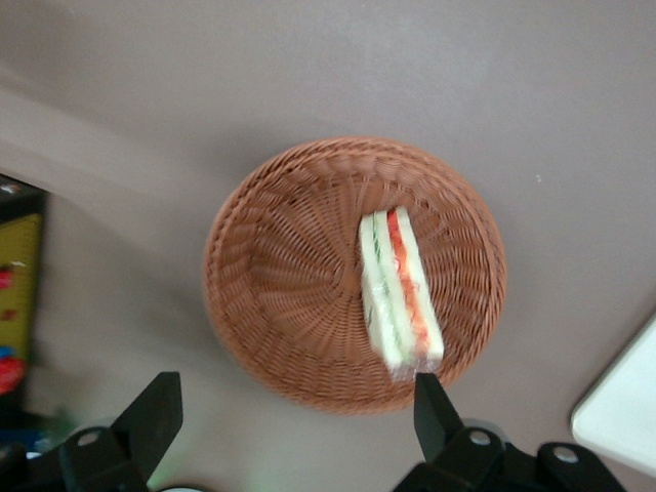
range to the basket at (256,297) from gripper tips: 293 mm.
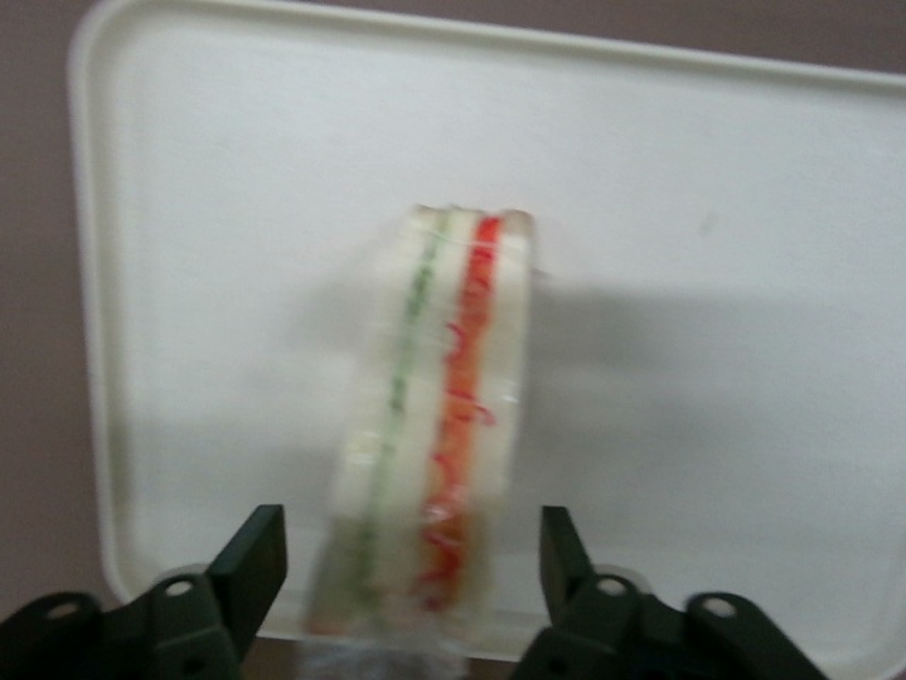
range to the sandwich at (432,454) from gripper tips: 23 mm.
